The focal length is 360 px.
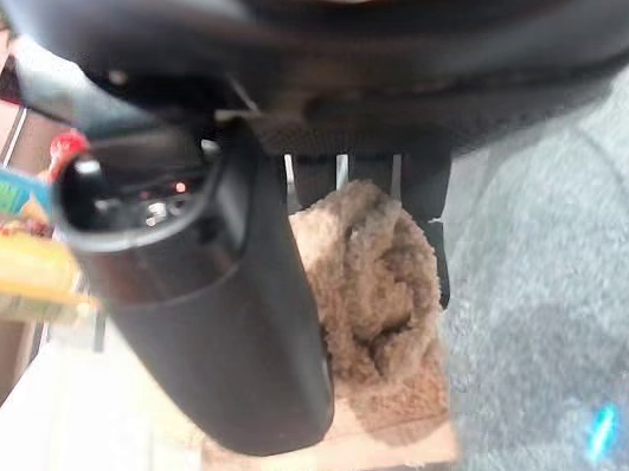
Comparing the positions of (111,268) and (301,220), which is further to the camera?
(301,220)

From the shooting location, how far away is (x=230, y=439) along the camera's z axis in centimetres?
7.7

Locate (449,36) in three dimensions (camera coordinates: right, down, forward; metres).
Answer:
(0.017, -0.025, 0.045)

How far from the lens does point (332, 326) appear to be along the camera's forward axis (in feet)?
0.263

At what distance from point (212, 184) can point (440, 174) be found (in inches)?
2.95

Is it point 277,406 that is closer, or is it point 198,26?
point 198,26

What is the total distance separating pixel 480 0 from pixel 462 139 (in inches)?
1.34

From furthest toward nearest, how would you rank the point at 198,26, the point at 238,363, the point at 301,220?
the point at 301,220, the point at 238,363, the point at 198,26

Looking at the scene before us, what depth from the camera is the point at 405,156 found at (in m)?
0.100

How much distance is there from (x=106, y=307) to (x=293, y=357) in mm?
35

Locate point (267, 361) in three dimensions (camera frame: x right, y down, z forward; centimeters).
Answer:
(-0.9, 2.5, 6.9)

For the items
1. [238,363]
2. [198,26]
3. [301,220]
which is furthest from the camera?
[301,220]

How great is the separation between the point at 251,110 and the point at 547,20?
0.042m

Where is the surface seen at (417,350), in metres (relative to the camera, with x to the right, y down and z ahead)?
(0.025, 0.028, 0.084)

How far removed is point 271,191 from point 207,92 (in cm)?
1.9

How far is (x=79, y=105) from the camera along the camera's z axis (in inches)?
2.10

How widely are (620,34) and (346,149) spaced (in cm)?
4.7

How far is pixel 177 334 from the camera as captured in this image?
62 mm

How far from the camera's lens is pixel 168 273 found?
0.055 meters

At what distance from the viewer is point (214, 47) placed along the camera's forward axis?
47 millimetres

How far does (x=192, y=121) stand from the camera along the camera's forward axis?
5.5 centimetres

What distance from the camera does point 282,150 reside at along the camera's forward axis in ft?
0.260
